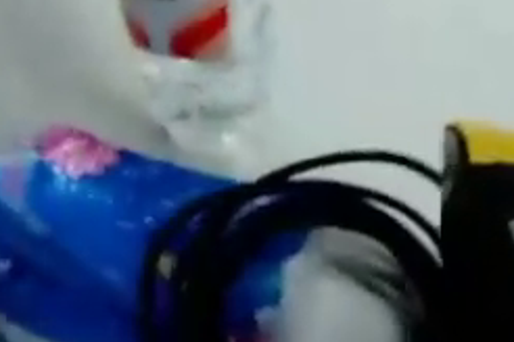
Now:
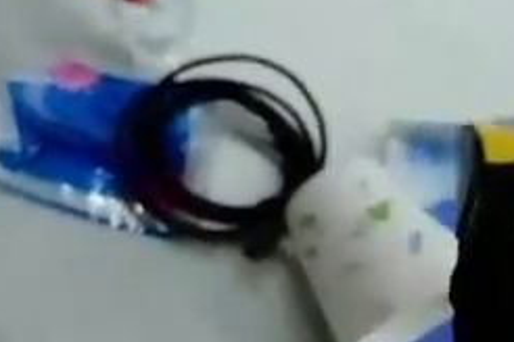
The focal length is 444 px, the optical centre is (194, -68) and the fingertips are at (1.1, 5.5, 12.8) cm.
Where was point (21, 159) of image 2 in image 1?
out of view
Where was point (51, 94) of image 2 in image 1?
[38, 188]
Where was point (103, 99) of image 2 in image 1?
[122, 204]
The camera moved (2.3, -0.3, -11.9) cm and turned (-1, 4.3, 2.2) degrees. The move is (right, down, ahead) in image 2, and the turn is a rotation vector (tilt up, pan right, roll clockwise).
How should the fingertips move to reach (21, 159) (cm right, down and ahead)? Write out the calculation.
Match in image 1: out of view, so can't triangulate
Depth by eye ≈ 23.1 cm
Right of the camera ≈ -10.6 cm
Down from the camera ≈ 14.0 cm
From the fingertips = (right, down, depth) − fingertips = (-10.6, 14.0, 23.1) − (1.1, 5.5, 12.8) = (-11.7, 8.5, 10.3) cm
Would the fingertips close on that exact spot? no
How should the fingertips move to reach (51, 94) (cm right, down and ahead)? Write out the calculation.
Match in image 1: (38, 188)
Lens distortion: too large to triangulate
Depth by eye ≈ 26.7 cm
Right of the camera ≈ -9.4 cm
Down from the camera ≈ 10.7 cm
From the fingertips = (right, down, depth) − fingertips = (-9.4, 10.7, 26.7) − (1.1, 5.5, 12.8) = (-10.5, 5.2, 13.9) cm
Would the fingertips close on that exact spot? no
